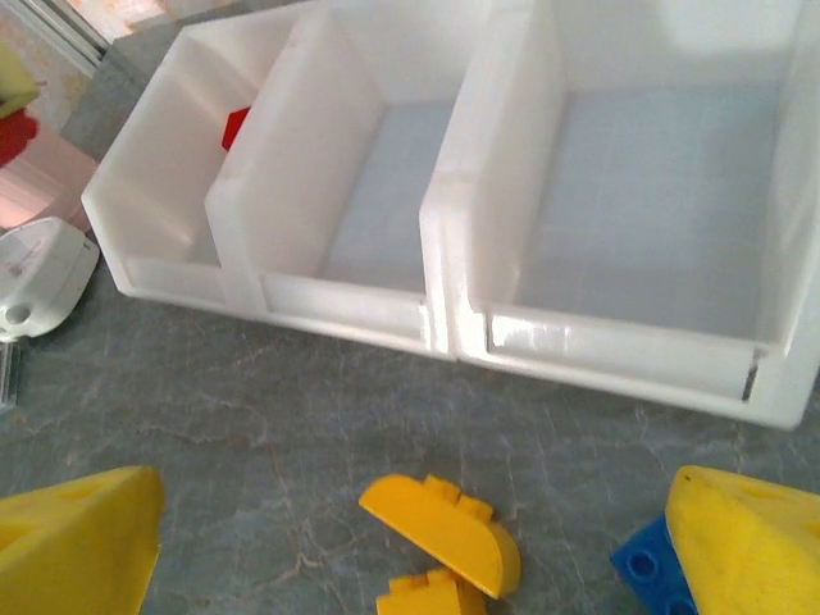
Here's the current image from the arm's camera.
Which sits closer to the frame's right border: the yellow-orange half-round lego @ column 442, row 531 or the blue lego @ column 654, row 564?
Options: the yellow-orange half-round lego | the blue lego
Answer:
the blue lego
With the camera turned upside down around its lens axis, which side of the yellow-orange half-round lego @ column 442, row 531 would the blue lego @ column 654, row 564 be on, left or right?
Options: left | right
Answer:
left
